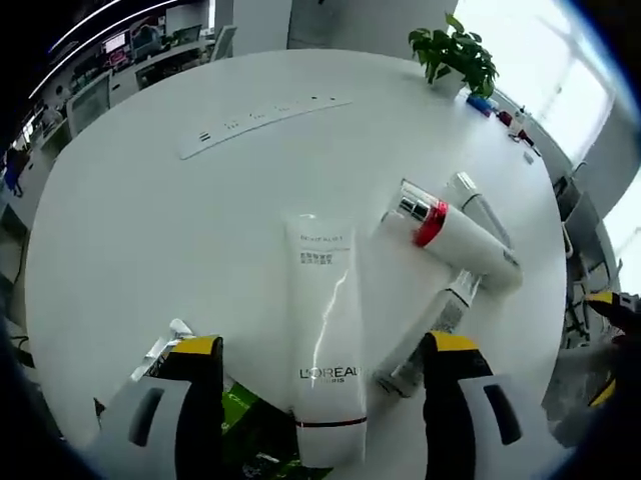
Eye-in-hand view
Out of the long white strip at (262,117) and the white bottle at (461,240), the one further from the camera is the long white strip.
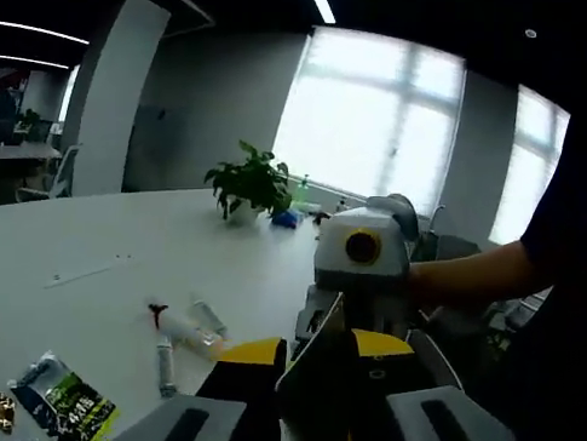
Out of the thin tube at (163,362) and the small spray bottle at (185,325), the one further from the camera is the small spray bottle.
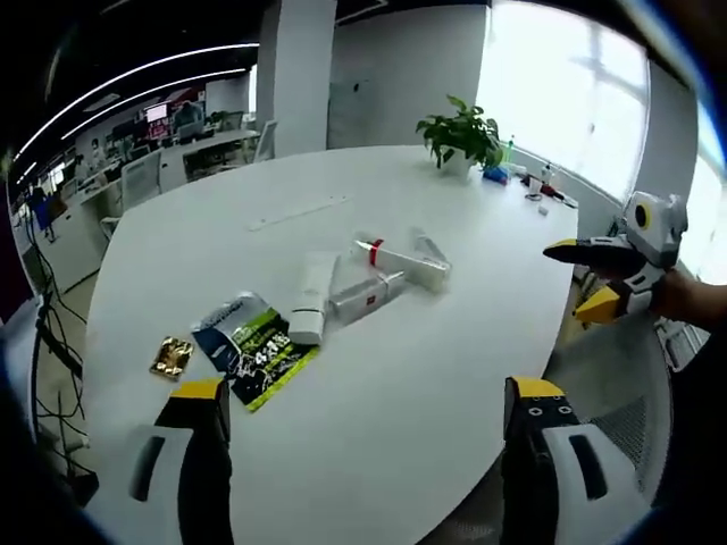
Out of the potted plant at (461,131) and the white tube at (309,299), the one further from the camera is the potted plant.
